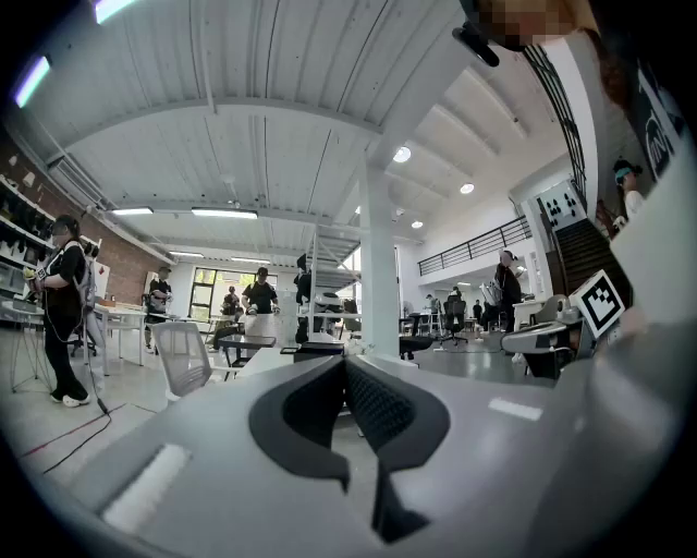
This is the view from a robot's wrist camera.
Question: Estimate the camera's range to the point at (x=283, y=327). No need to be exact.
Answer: The depth is 548 cm.

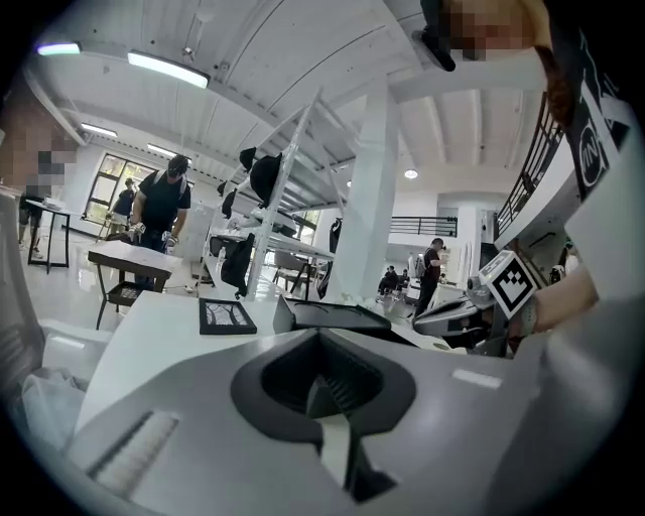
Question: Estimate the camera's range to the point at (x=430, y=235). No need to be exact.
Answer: The depth is 534 cm.

